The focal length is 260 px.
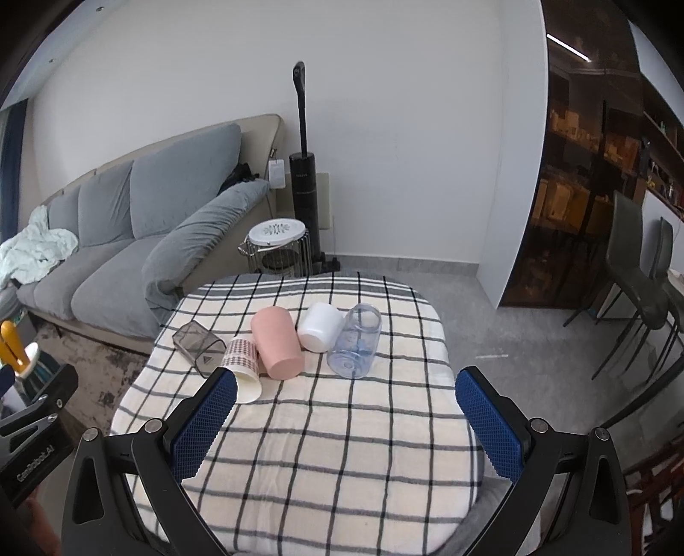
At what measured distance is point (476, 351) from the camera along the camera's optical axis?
1040 millimetres

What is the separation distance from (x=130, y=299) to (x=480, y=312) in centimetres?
153.1

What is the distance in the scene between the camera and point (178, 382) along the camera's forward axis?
14.49 inches

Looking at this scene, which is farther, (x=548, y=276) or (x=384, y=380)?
(x=548, y=276)

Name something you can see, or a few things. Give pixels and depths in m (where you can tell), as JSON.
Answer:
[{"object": "checked tablecloth", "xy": [324, 428], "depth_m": 0.327}, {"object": "black upright vacuum", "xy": [303, 179], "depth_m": 1.012}, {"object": "patterned paper cup", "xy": [244, 363], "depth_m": 0.344}, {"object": "white-topped wire side table", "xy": [278, 238]}, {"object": "white cup", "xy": [320, 326], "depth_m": 0.411}, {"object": "pink cup", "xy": [275, 342], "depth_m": 0.378}]

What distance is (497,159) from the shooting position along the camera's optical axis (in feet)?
3.543

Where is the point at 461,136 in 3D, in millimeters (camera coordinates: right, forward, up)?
(570, 1044, 781)

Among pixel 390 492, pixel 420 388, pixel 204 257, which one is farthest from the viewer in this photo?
pixel 204 257

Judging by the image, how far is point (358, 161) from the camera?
3.892 ft

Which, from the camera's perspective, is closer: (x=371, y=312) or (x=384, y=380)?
(x=384, y=380)

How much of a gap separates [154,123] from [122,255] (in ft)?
2.793

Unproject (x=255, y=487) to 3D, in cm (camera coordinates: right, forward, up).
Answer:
(-11.3, 24.9, -24.0)

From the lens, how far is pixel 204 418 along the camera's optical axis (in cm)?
7.6

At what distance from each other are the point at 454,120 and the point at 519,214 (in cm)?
55.2

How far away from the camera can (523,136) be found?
0.837 m

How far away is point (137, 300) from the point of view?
2.131ft

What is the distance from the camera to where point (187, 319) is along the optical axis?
19.43 inches

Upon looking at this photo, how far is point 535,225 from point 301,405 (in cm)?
124.5
